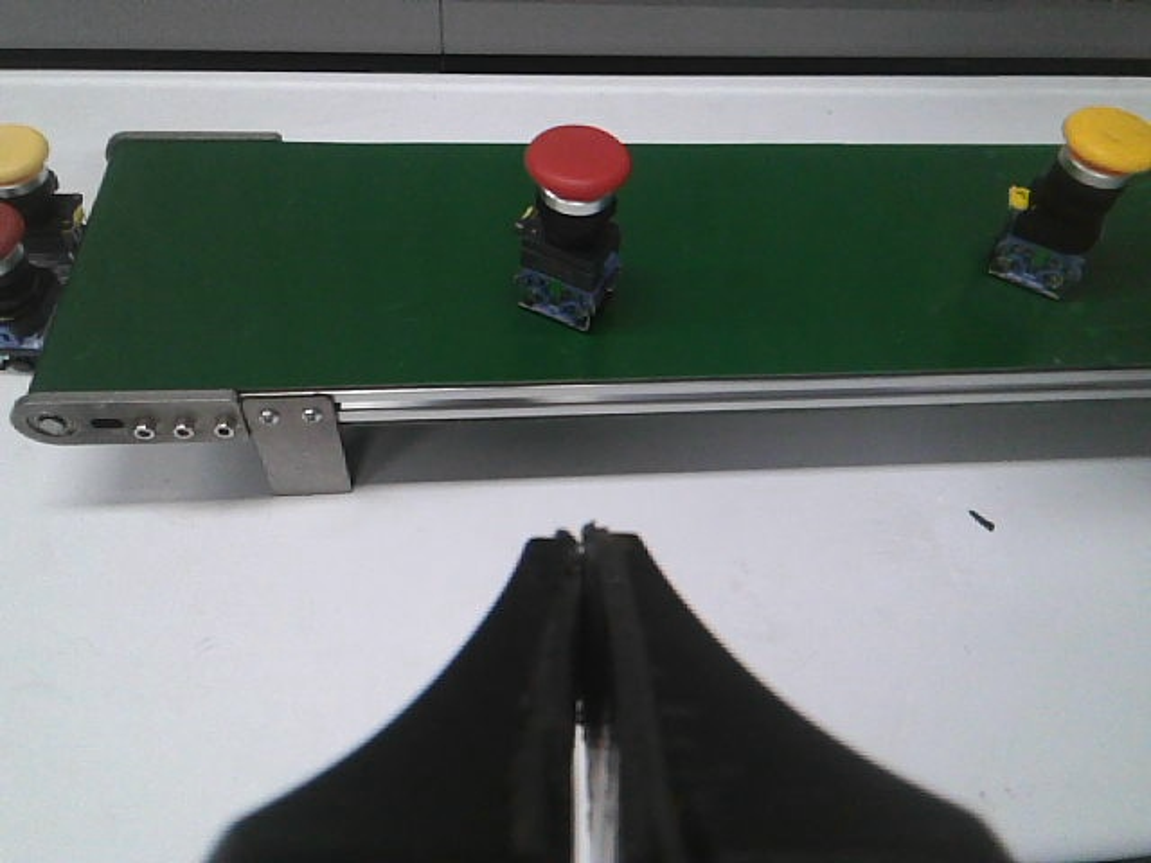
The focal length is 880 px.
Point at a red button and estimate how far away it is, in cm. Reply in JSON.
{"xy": [578, 162], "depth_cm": 32.9}
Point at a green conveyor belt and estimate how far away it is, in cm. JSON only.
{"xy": [245, 265], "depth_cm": 38.0}
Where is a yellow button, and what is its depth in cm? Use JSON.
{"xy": [1108, 139], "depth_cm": 36.2}
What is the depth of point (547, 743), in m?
0.07
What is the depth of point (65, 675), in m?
0.34
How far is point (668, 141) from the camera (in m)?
0.57
